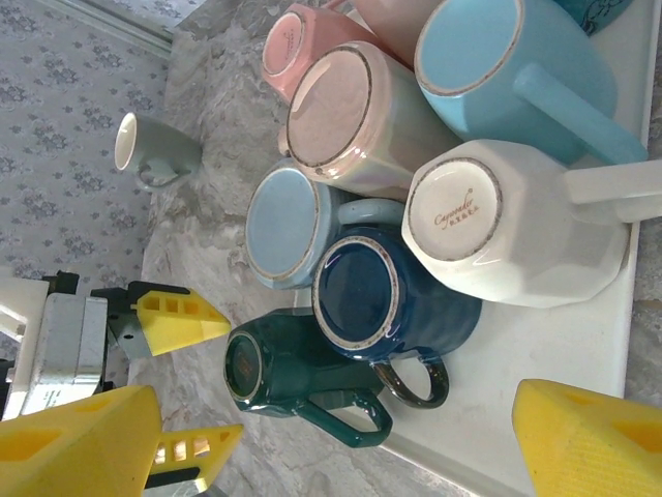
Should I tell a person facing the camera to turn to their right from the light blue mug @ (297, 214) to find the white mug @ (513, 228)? No.
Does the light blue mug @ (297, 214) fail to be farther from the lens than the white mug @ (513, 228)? No.
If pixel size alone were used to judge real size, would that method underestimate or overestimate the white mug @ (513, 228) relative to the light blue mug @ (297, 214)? Overestimate.
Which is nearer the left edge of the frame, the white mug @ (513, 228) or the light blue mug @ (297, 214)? The light blue mug.
